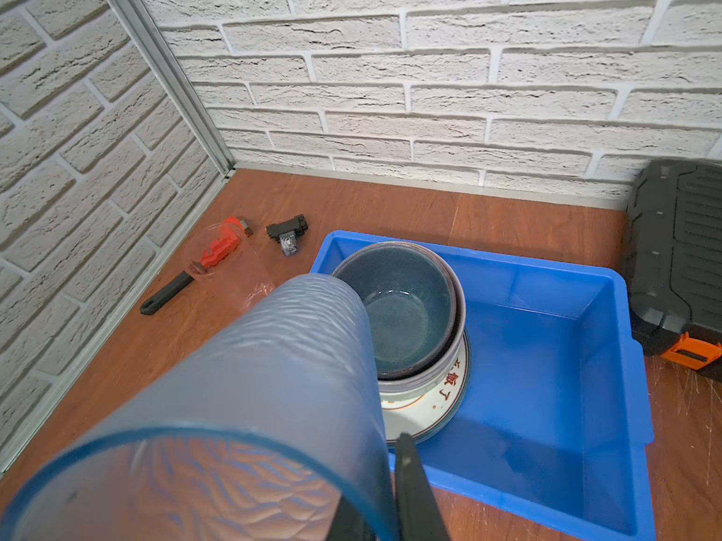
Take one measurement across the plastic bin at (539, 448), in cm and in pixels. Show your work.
Actual span ≈ 24.2 cm
Edges: (535, 521), (540, 260)
Span in the image = √((540 - 535)² + (521 - 260)²) = 261 px
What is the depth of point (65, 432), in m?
0.46
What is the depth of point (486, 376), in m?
0.40
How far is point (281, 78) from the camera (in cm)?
56.3
